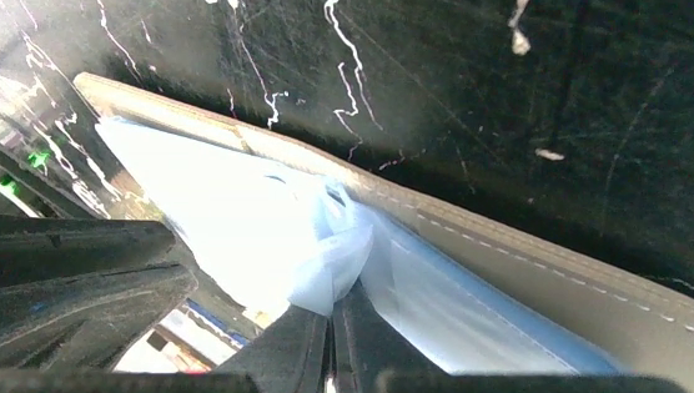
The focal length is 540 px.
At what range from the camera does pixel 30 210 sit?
386mm

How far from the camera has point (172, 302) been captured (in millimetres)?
163

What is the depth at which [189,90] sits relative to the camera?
122mm

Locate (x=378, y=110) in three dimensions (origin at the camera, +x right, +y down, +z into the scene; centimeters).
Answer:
(0.5, -1.4, 8.8)

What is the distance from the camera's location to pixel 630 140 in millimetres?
64

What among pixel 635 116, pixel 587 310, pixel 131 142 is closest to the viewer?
pixel 635 116

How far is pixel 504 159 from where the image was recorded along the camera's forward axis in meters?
0.079

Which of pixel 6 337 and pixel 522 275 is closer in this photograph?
pixel 522 275

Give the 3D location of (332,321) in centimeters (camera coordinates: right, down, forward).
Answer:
(-0.3, 2.4, 10.3)

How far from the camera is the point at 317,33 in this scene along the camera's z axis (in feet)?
0.268

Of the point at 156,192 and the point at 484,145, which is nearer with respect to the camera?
the point at 484,145

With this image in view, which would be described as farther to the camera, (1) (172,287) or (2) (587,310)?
(1) (172,287)

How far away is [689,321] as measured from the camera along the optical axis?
0.257ft

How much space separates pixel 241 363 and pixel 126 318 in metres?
0.087

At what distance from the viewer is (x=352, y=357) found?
0.083 meters

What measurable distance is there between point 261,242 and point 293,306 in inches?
1.80

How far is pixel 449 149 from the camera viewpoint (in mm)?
85

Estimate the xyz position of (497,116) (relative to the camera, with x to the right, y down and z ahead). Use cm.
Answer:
(2.0, -1.1, 7.4)

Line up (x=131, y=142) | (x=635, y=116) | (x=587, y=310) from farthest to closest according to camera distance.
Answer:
(x=131, y=142) → (x=587, y=310) → (x=635, y=116)

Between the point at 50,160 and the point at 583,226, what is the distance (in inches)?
11.16

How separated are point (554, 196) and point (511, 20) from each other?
0.029 meters

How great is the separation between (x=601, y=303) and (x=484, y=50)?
4.7 cm
